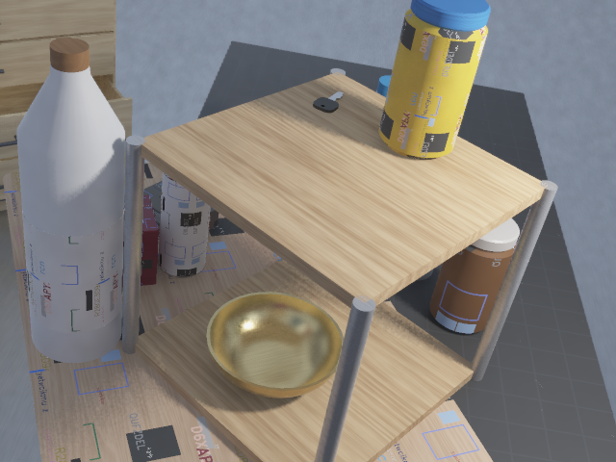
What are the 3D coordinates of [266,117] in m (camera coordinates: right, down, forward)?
(-0.038, -0.103, 0.734)

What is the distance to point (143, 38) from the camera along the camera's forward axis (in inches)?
135.19

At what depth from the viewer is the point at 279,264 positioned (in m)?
0.937

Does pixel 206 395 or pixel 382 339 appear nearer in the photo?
pixel 206 395

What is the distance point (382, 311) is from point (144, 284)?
26.4cm

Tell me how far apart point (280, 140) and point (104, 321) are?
247 mm

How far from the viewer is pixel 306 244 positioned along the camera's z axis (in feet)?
1.935

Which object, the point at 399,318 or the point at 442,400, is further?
the point at 399,318

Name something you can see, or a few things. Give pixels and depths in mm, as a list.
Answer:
- jar (433, 76): 661 mm
- bottle (72, 210): 679 mm

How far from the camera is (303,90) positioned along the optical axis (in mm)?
789

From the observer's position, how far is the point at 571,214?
280.4 cm

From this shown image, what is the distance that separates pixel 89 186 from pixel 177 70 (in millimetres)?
2656

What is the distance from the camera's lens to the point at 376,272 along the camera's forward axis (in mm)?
576

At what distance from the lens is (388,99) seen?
0.705 metres

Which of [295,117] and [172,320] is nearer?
[295,117]

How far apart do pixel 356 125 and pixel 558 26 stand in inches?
154.44

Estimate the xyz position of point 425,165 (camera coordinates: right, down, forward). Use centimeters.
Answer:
(10.3, -5.8, 70.8)

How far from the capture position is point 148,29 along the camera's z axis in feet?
11.521
